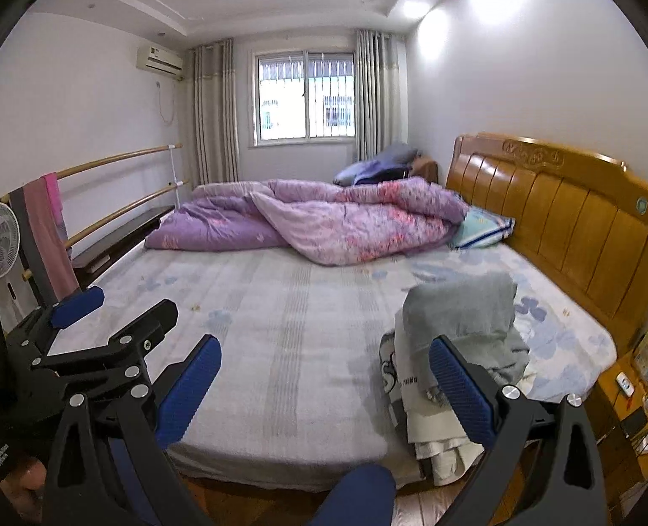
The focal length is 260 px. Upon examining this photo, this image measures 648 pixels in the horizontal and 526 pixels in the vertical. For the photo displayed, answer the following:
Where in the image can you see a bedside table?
[628, 387]

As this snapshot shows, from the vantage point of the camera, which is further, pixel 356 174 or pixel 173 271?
pixel 356 174

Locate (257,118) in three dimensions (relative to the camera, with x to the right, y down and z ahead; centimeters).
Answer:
(-88.6, -191.5, 299.9)

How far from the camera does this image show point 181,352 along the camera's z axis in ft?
1.966

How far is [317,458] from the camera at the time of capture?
1.270 feet

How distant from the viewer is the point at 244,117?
9.606ft

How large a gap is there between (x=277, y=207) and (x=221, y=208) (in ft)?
1.541

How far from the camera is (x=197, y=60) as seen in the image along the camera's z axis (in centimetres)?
236.4

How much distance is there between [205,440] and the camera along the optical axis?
39.3 centimetres

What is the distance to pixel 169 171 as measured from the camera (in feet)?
8.976

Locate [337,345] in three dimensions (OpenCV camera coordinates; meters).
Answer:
(0.034, 0.210, 0.640)

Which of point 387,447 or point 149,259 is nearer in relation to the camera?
point 387,447

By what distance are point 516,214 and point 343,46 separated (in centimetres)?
314.4

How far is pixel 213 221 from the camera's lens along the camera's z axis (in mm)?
1268

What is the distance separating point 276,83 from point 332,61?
0.827 meters

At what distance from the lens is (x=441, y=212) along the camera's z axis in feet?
3.545

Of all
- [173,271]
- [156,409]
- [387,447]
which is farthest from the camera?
[173,271]

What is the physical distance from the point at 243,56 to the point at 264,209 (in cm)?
293.0
